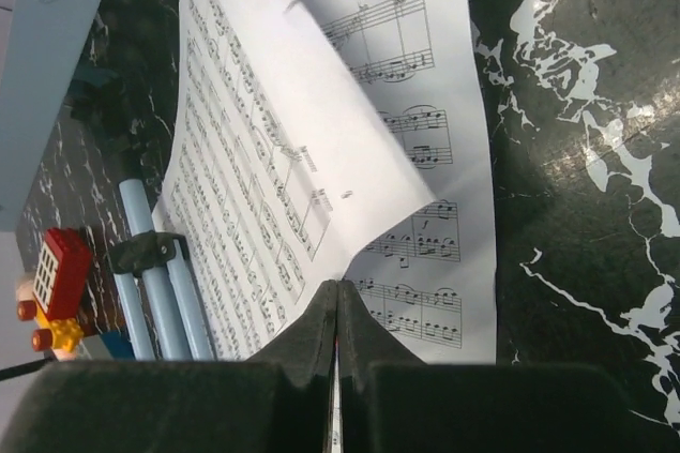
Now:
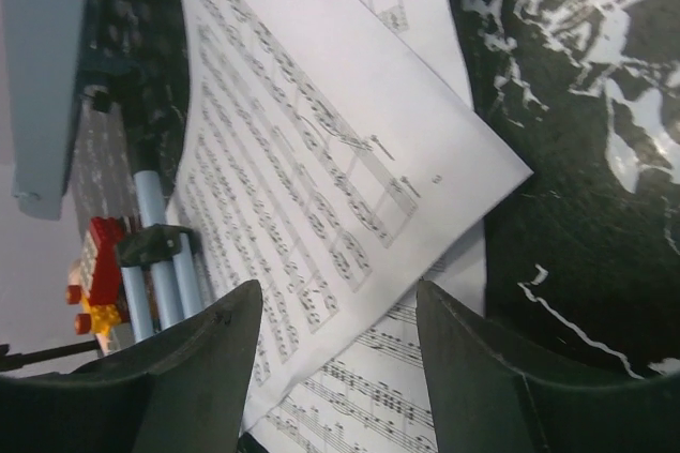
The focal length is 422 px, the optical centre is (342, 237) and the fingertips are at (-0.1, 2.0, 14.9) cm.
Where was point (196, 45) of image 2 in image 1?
[185, 57]
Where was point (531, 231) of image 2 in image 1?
[529, 223]
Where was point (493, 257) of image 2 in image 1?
[500, 245]
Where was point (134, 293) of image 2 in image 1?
[127, 300]
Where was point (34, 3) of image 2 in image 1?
[43, 17]
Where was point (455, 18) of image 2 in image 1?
[475, 58]
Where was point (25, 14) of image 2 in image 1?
[31, 26]
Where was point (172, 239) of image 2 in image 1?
[166, 245]
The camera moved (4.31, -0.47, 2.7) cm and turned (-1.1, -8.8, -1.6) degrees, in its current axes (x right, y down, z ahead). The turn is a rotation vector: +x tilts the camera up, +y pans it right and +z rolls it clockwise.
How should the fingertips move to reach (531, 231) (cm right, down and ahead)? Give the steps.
In image 1: (529, 223)
Lens distortion: small
Corrected for the turn = (529, 223) rotated by (1.1, 8.8, 1.6) degrees = (614, 220)
Disparity in x = 614 − 531 = 83 px
Pixels from centre = 614 − 342 = 272 px
Depth = (focal length × move right − pixels from centre × move ahead) ÷ disparity = (422 × 4.31 − 272 × 2.7) ÷ 83 = (1818.82 − 734.4) ÷ 83 = 1084.42 ÷ 83 = 13.1 cm
Right of the camera = (x − centre x) × depth ÷ focal length = (531 − 342) × 13.1 ÷ 422 = 5.9 cm
Down from the camera = (y − centre y) × depth ÷ focal length = (231 − 237) × 13.1 ÷ 422 = -0.2 cm
From the fingertips = (right, down, depth) − fingertips = (5.9, -0.2, 13.1) − (-0.1, 2.0, 14.9) = (6.0, -2.2, -1.8) cm
Between the fingers? no
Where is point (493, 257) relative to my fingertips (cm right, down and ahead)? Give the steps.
In image 1: (500, 245)
Lens distortion: small
Corrected for the turn = (500, 245) rotated by (1.1, 8.8, 1.6) degrees = (579, 243)
Disparity in x = 579 − 493 = 86 px
Pixels from centre = 579 − 342 = 237 px
Depth = (focal length × move right − pixels from centre × move ahead) ÷ disparity = (422 × 4.31 − 237 × 2.7) ÷ 86 = (1818.82 − 639.9) ÷ 86 = 1178.92 ÷ 86 = 13.7 cm
Right of the camera = (x − centre x) × depth ÷ focal length = (493 − 342) × 13.7 ÷ 422 = 4.9 cm
Down from the camera = (y − centre y) × depth ÷ focal length = (257 − 237) × 13.7 ÷ 422 = 0.6 cm
From the fingertips = (right, down, depth) − fingertips = (4.9, 0.6, 13.7) − (-0.1, 2.0, 14.9) = (5.0, -1.4, -1.2) cm
Between the fingers? no
